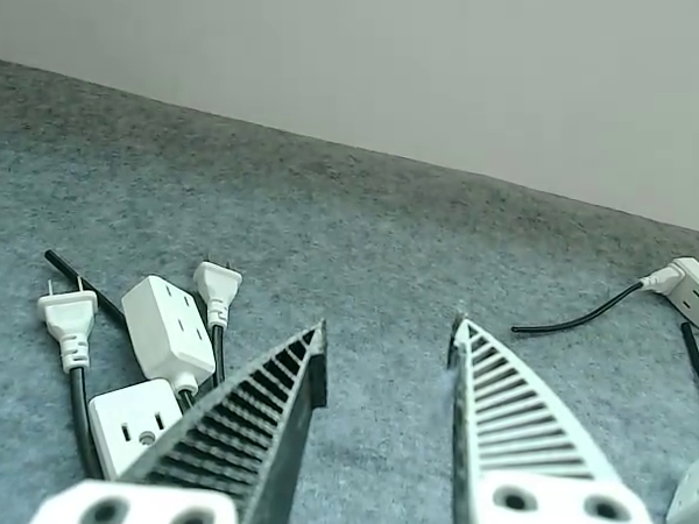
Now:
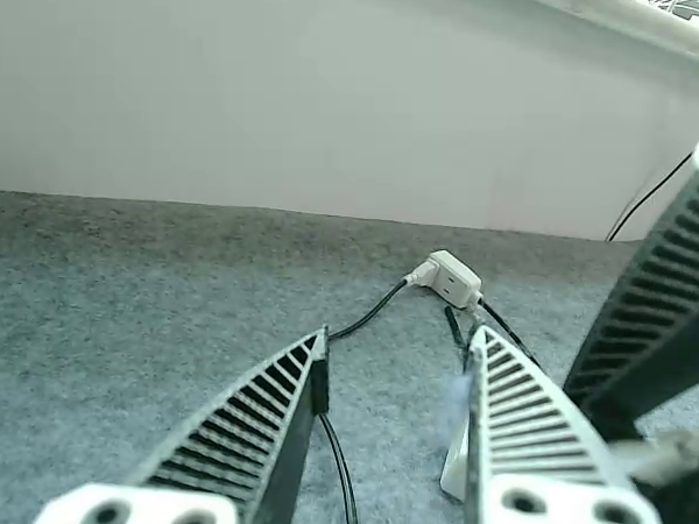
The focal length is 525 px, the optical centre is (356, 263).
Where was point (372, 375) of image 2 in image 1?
[593, 379]
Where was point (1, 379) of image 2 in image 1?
[258, 297]
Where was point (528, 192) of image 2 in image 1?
out of view
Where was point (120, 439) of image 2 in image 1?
[350, 379]
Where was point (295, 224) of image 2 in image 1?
[519, 198]
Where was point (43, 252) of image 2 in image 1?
[294, 187]
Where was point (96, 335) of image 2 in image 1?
[332, 276]
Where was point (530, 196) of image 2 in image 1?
out of view
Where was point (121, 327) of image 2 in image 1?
[354, 272]
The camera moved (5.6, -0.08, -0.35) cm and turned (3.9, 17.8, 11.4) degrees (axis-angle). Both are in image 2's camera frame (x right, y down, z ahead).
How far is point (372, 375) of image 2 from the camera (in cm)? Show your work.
Match in image 1: (593, 379)
Lens distortion: small
Without the rotation = (593, 379) rotated by (-3.9, -17.8, -11.4) degrees = (438, 375)
Parallax in x = 438 - 372 = 66 px
Pixels from centre = 438 - 356 = 82 px
Depth = (focal length * move right - pixels from centre * move ahead) / parallax = (525 * 5.6 - 82 * (-0.35)) / 66 = (2940 - (-28.7)) / 66 = 2968.7 / 66 = 45.0 cm
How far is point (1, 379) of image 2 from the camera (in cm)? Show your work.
Match in image 1: (258, 297)
Lens distortion: small
Without the rotation = (258, 297) rotated by (-3.9, -17.8, -11.4) degrees = (86, 378)
Parallax in x = 86 - 1 = 85 px
Pixels from centre = 86 - 356 = -270 px
Depth = (focal length * move right - pixels from centre * move ahead) / parallax = (525 * 5.6 - (-270) * (-0.35)) / 85 = (2940 - 94.5) / 85 = 2845.5 / 85 = 33.5 cm
